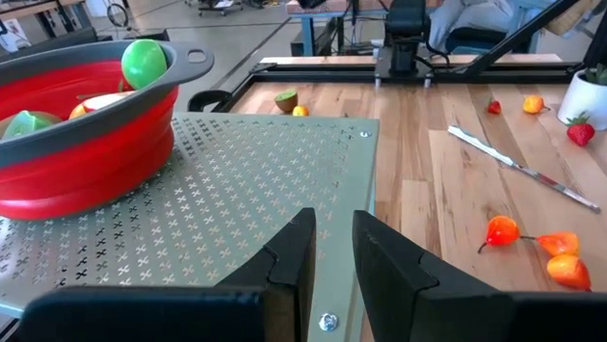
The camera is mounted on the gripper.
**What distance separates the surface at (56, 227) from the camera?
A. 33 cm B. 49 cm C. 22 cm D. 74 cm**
C.

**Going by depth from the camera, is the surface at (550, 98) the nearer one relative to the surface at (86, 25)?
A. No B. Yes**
B.

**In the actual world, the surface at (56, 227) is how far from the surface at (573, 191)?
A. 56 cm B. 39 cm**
A.

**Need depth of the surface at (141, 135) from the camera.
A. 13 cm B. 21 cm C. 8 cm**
B.

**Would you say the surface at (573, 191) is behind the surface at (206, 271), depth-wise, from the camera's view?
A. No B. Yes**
B.

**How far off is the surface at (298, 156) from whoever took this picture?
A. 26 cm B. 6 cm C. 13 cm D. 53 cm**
A.

